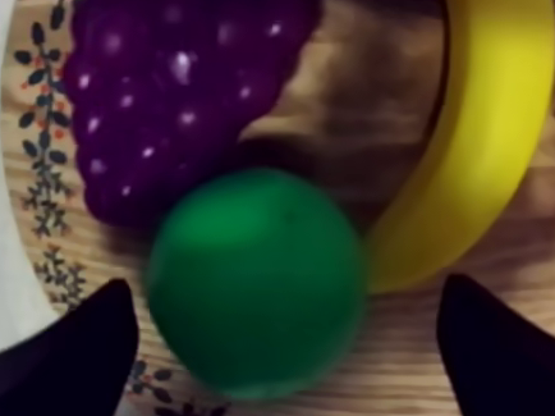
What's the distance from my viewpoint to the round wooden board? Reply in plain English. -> 6.6 in or so.
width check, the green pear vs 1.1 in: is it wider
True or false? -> true
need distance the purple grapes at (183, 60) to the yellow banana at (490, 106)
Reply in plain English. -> They're about 3.1 in apart.
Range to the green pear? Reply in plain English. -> Maybe 4.4 in.
